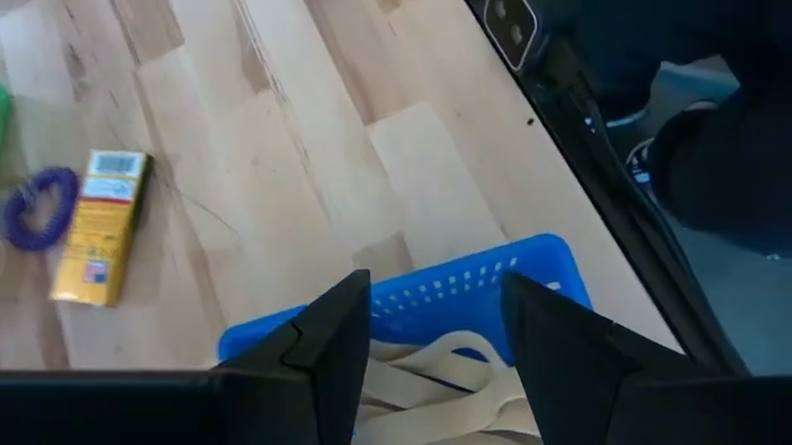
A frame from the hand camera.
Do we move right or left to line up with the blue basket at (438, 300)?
right
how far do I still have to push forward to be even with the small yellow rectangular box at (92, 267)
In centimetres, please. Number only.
11.3
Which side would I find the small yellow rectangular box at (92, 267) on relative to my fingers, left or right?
left
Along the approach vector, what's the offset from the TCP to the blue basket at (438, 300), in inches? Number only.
3.4
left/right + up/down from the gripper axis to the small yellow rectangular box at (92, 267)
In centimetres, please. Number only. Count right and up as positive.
-19.1, -4.8
